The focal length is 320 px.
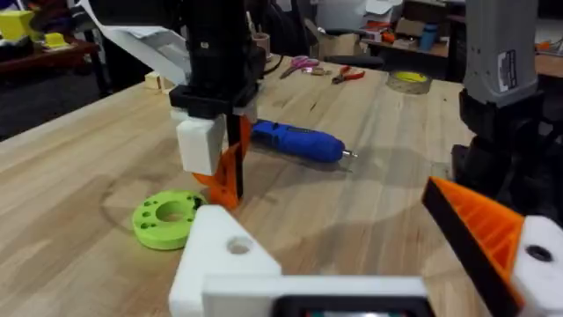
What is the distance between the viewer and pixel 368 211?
1.382ft

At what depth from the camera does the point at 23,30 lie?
50.58 inches

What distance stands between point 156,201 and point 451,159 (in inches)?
18.20

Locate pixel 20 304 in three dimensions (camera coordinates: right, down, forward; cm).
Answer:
(-23.8, 13.1, 29.6)

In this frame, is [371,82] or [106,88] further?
[106,88]

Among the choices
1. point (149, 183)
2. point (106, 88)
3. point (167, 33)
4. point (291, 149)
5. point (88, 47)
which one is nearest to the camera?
point (167, 33)

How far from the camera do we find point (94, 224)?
383 mm

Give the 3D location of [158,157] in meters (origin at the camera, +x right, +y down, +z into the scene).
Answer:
(-0.191, -0.007, 0.509)

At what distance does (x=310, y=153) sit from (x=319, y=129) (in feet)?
0.414

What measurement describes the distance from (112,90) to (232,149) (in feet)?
8.136

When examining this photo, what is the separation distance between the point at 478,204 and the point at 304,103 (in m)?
0.593

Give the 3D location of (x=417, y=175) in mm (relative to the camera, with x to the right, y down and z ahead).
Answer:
(214, 21, 496)

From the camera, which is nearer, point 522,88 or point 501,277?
point 501,277

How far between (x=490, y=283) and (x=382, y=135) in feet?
1.666

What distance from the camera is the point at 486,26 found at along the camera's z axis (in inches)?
13.27

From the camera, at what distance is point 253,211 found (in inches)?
16.22

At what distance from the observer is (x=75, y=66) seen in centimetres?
334.8

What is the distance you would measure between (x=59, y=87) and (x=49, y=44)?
6.292 feet

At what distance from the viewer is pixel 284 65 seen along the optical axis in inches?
36.85

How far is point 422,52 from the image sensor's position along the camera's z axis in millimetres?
2116

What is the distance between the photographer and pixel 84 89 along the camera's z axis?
2.930 m

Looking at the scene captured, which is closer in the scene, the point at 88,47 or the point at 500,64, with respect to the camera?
the point at 500,64

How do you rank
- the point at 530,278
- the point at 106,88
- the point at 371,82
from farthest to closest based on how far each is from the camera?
the point at 106,88, the point at 371,82, the point at 530,278
